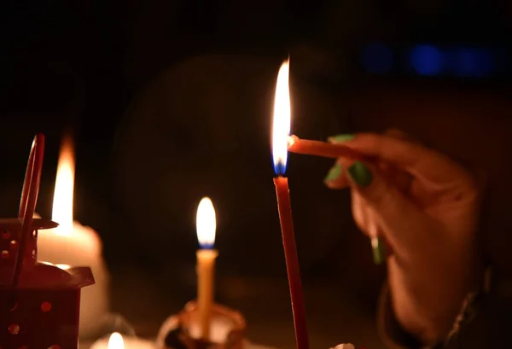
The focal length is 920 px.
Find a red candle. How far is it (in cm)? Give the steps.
Location: (321, 148)
Edges: (288, 142), (363, 156)
Span in pixels = sqrt((363 - 288)^2 + (156 - 142)^2) = 76 px
Physical span: about 4.3 cm
Depth = focal length * physical span / span in pixels = 920 * 4.3 / 76 = 52.1 cm
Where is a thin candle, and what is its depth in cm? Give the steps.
Location: (206, 264)
Edges: (206, 197), (206, 340)
Span in pixels = 340 - 197 = 143 px
Physical span: about 9.2 cm
Depth = focal length * physical span / span in pixels = 920 * 9.2 / 143 = 59.2 cm
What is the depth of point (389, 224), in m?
0.654
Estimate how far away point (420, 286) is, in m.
0.684
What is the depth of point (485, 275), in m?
0.671
